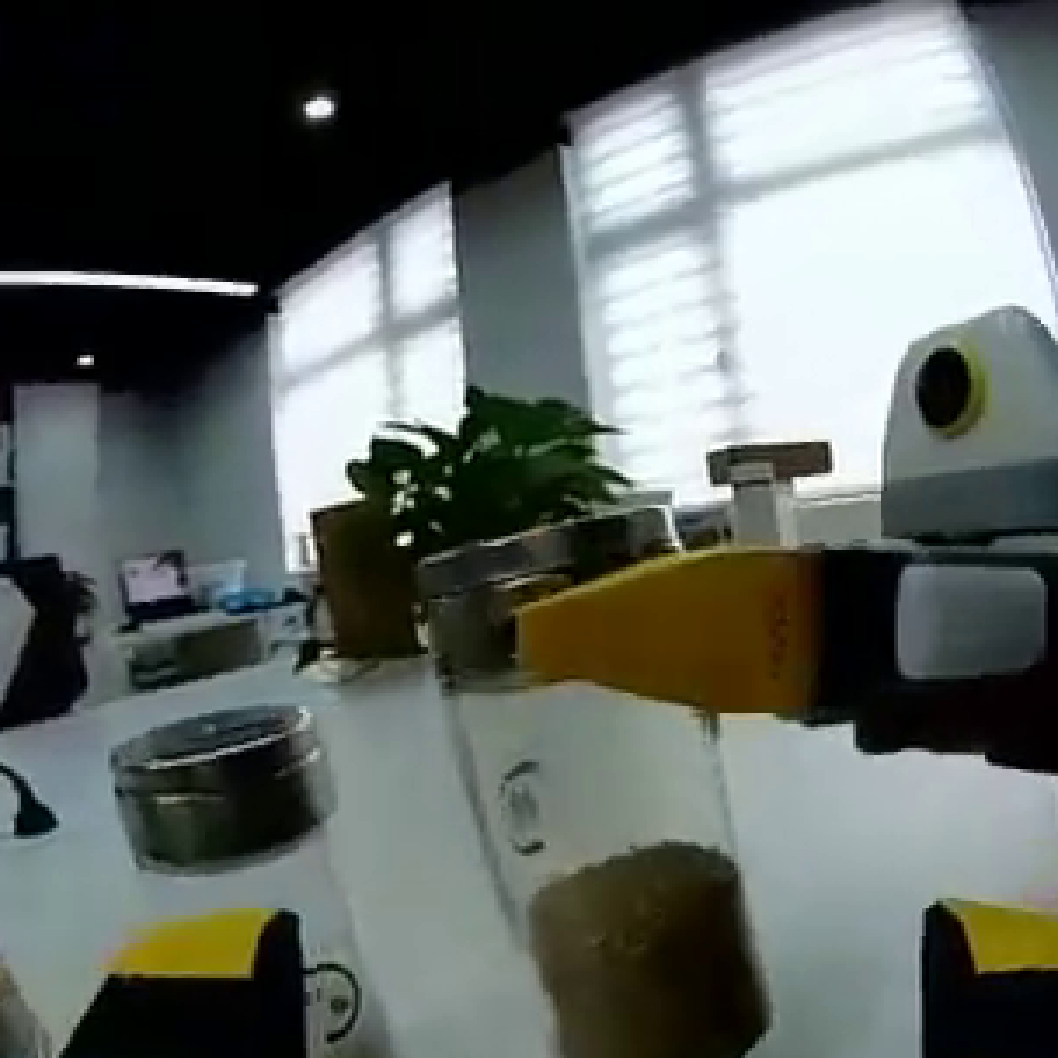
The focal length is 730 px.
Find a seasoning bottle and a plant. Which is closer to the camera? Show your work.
Seasoning bottle: at (600, 791), depth ≈ 12.7 cm
Plant: at (520, 464), depth ≈ 89.9 cm
Depths: 12.7 < 89.9
Answer: seasoning bottle
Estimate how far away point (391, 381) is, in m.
3.41
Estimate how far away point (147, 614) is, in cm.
272.9
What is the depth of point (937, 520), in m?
0.19
